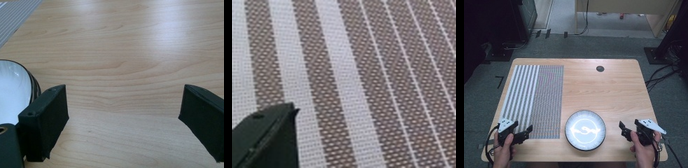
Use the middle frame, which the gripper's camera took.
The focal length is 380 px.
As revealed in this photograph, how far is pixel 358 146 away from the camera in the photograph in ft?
0.505

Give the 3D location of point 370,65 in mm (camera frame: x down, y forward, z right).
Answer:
(-8, 179, 13)

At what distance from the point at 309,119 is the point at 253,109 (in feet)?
0.075

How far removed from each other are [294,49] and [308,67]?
0.012 meters

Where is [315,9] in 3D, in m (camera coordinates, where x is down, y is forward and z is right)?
(-0.037, 0.198, -0.014)

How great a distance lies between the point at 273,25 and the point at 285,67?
0.026 metres

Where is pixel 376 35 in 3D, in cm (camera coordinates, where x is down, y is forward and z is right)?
(-2.4, 19.0, 1.7)

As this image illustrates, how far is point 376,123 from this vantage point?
16.0 centimetres

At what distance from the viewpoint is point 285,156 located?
3.60 inches

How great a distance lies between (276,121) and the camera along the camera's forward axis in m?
0.090

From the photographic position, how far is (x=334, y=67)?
0.177 m

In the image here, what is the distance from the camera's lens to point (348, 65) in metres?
0.178

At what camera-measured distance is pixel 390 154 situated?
152 millimetres

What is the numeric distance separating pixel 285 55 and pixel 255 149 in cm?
10.4

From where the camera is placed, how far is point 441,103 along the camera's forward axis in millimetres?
168

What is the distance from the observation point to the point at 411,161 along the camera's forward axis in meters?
0.150
